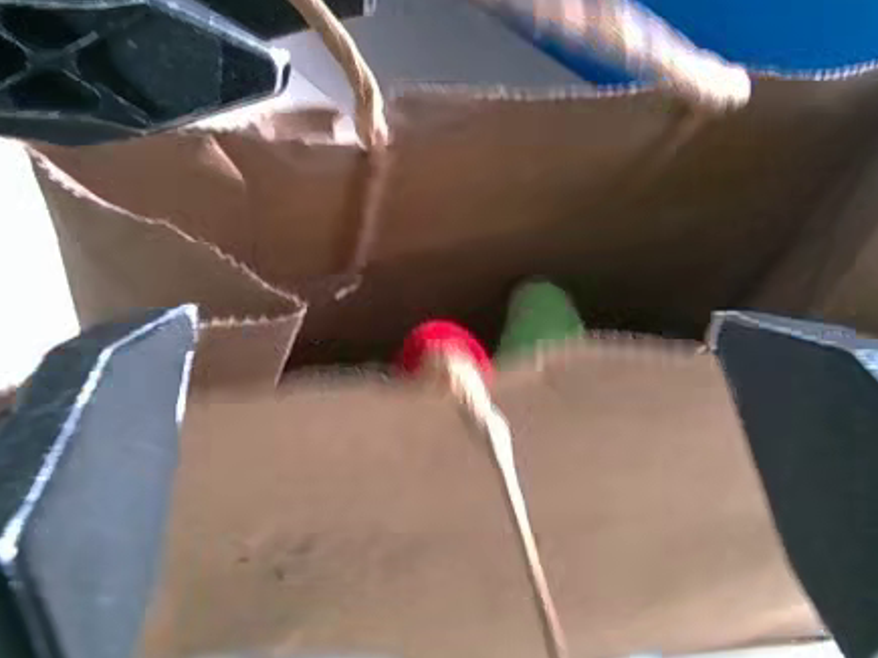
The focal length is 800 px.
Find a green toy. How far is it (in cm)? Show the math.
Position in the image: (539, 317)
Opposite edges: (503, 328), (573, 302)
Size in pixels = √((573 - 503)² + (328 - 302)²) = 75 px
Real size ≈ 2.2 cm
Depth = focal length × real size / size in pixels = 800 × 2.2 / 75 = 23.5 cm
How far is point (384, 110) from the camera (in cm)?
17.3
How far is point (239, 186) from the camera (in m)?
0.178
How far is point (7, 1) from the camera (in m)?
0.093
